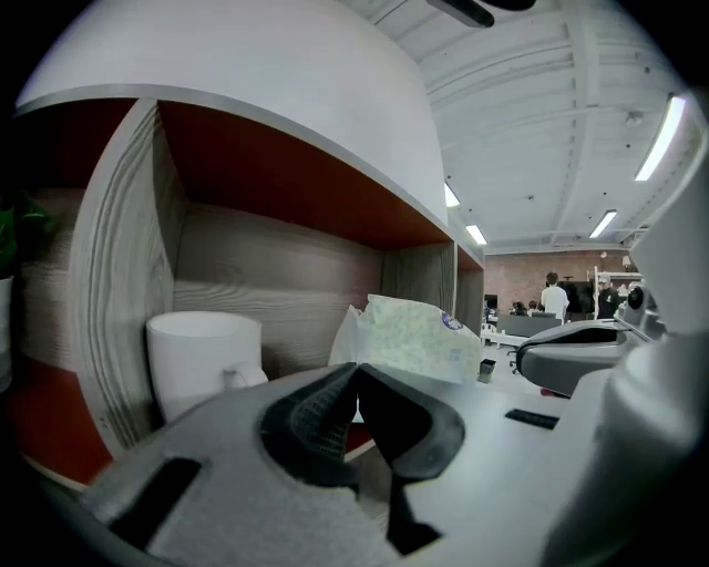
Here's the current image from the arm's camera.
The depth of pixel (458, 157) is 163.3 cm.
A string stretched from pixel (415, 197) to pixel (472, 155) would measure 219.4 cm.
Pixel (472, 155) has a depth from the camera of 152.4 cm.
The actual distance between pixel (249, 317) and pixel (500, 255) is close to 545.8 cm.
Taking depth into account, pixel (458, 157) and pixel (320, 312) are 253.6 cm apart.
